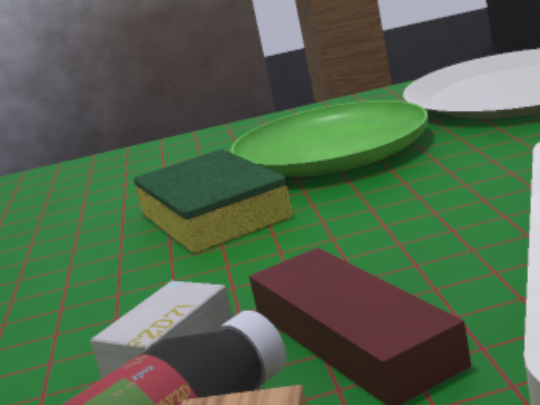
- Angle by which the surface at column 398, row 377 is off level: 90°
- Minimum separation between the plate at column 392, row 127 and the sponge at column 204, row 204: 0.6 cm
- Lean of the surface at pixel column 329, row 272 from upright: 90°
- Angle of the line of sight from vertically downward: 71°
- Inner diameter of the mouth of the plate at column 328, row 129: 15.3 cm
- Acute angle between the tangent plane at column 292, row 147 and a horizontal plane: 1°
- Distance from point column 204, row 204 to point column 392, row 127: 22.4 cm
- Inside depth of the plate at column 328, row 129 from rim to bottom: 1.5 cm
